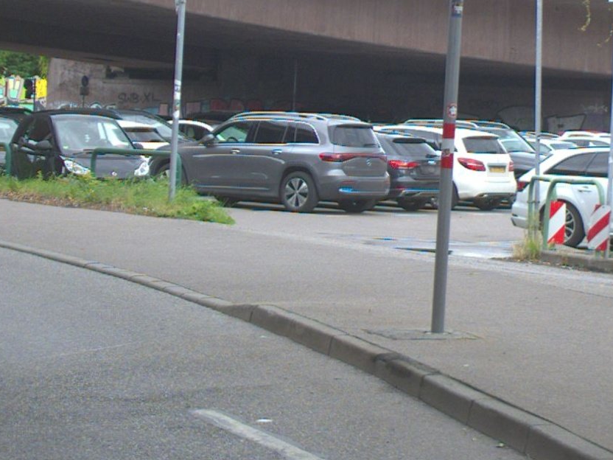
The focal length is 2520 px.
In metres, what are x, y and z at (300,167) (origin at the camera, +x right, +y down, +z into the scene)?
(-0.09, -1.06, 43.23)

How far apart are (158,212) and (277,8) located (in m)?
38.7

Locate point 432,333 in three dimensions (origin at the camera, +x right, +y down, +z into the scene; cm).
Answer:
(77, 63, 1557)

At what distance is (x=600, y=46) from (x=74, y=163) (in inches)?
1752

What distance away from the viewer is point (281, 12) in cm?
6806

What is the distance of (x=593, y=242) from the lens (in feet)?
112

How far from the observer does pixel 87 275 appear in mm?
21441

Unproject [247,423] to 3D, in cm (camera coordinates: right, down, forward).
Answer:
(-29, 93, 1226)

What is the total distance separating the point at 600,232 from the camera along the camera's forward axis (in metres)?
34.0

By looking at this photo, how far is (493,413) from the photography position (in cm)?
1180

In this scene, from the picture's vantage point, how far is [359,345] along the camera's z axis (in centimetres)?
1472

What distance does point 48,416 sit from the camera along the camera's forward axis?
12.6 m

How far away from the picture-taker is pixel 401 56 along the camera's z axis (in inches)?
3057

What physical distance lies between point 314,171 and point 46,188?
10.2 meters

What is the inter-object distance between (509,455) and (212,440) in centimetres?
143

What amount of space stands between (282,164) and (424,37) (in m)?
30.2

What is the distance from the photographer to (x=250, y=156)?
144ft

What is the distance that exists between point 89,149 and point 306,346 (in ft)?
74.7
